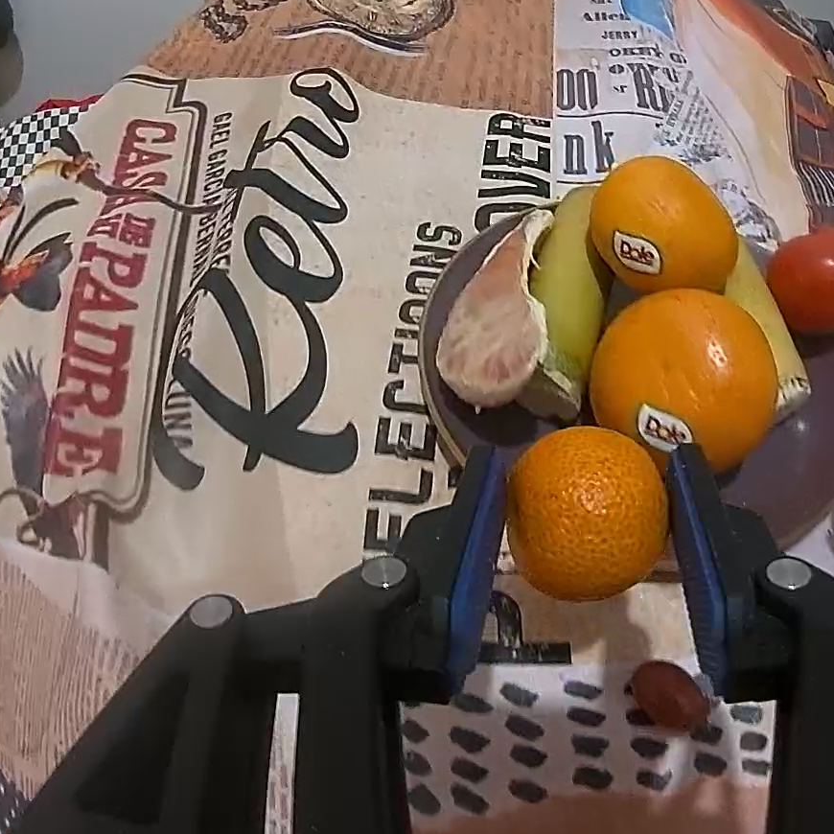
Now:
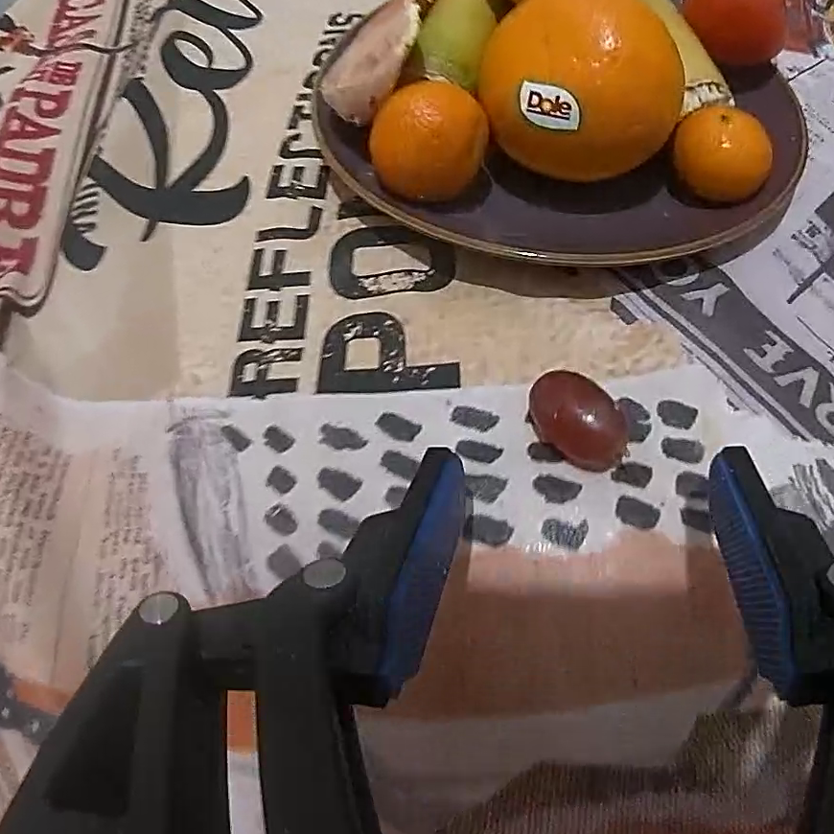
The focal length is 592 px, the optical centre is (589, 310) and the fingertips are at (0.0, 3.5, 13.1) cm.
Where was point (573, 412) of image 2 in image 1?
[669, 698]
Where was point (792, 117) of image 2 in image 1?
out of view
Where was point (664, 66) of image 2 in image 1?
[767, 393]
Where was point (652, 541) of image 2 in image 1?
[720, 784]
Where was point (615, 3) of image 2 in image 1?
[725, 319]
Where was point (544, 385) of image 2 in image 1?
[645, 673]
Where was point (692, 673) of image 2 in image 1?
out of view
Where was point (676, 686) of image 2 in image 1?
out of view
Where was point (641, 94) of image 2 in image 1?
[747, 428]
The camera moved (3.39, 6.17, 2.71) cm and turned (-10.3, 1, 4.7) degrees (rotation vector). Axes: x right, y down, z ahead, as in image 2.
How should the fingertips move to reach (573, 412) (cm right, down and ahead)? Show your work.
In image 1: (669, 698)
Lens distortion: too large to triangulate
Depth ≈ 14.1 cm
Right of the camera = (x - centre x) * depth / focal length = (573 - 589) * 14.1 / 592 = -0.4 cm
Down from the camera = (y - centre y) * depth / focal length = (412 - 310) * 14.1 / 592 = 2.4 cm
Offset = (right, down, depth) - fingertips = (-0.4, 2.4, 14.1) - (0.0, 3.5, 13.1) = (-0.4, -1.1, 1.0) cm
Would closing now pinch that exact spot? maybe
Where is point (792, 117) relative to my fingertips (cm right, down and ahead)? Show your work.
In image 1: out of view, so can't triangulate
Depth ≈ 22.4 cm
Right of the camera ≈ 8.3 cm
Down from the camera ≈ -8.0 cm
Offset = (right, down, depth) - fingertips = (8.3, -8.0, 22.4) - (0.0, 3.5, 13.1) = (8.3, -11.5, 9.3) cm
Would closing now pinch that exact spot? no
